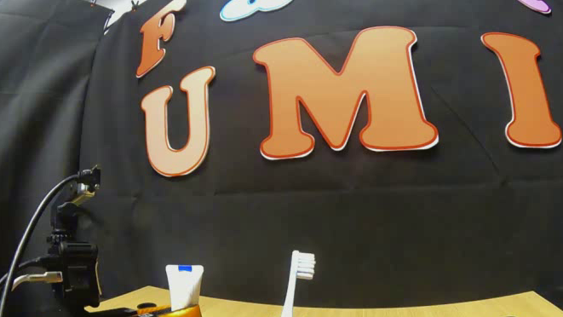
i need the depth for point (223, 194)
It's about 64.3 cm away.

i need the depth for point (325, 192)
It's about 54.3 cm away.

i need the depth for point (142, 253)
It's about 67.1 cm away.

i need the depth for point (462, 54)
It's about 43.2 cm away.

i need the depth for point (401, 161)
It's about 48.3 cm away.

i need the depth for point (213, 172)
It's about 66.4 cm away.

